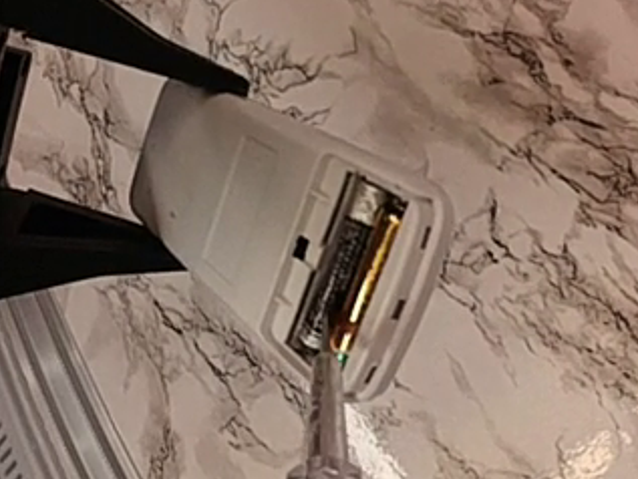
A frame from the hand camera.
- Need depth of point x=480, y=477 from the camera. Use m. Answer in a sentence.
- Point x=480, y=477 appears at a camera distance of 0.286m.
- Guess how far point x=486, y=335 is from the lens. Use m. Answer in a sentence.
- Point x=486, y=335 appears at a camera distance of 0.299m.
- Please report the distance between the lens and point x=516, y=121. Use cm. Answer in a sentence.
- Point x=516, y=121 has a depth from the camera of 31.1cm.
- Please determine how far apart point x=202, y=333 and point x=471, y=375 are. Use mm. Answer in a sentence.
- Measured in 3D, the distance from point x=202, y=333 to point x=471, y=375 is 155mm.
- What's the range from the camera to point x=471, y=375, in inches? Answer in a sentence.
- Looking through the camera, point x=471, y=375 is about 11.7in away.
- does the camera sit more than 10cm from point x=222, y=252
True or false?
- true
